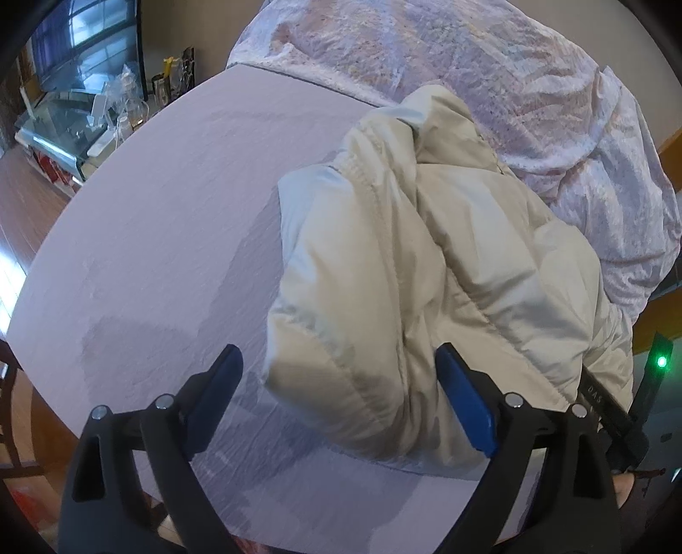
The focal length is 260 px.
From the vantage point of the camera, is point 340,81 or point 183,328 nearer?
point 183,328

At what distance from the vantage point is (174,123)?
0.652ft

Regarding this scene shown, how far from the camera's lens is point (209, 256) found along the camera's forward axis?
0.550ft

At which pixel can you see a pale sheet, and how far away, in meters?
[162, 222], 0.165 meters

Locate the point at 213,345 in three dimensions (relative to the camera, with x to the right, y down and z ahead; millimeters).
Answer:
(-80, 43, 149)

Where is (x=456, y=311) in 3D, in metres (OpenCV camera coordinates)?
(0.075, 0.022, 0.156)

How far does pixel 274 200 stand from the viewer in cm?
19.8

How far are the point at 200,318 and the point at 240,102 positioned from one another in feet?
0.79

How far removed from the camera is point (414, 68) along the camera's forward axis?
0.25 m

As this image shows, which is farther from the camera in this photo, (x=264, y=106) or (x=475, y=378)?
(x=264, y=106)

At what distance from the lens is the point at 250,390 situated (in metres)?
0.15

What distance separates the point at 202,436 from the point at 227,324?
0.10 metres

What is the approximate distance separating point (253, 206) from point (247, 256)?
0.04 meters

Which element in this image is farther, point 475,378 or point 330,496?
point 330,496

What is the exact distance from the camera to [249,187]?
0.20 m

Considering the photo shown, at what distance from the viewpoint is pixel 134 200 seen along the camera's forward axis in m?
0.16

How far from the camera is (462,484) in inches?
5.98

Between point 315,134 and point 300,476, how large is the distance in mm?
296

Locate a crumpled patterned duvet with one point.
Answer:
(448, 56)
